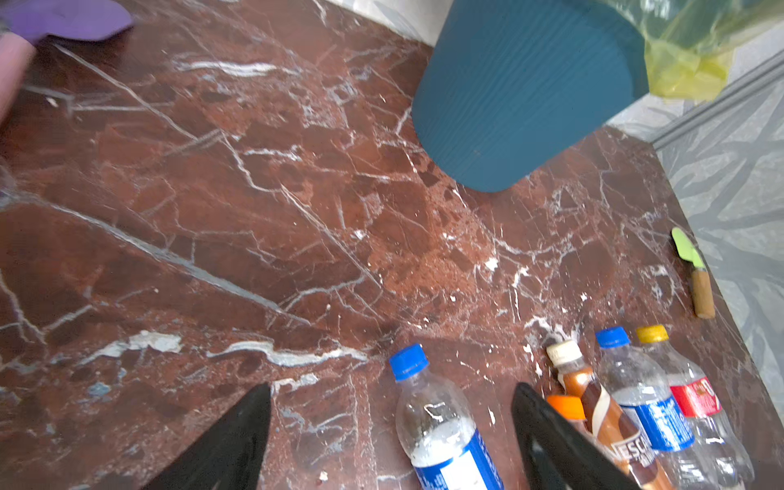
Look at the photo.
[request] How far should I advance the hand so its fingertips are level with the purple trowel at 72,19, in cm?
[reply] 25
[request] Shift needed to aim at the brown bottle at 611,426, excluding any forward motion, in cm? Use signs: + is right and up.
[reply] (22, -18)
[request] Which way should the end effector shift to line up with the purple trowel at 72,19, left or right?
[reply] left
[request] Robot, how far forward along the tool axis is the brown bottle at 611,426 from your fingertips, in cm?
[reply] 10
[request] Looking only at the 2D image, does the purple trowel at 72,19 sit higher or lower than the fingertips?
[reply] higher
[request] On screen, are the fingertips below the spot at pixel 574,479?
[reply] no
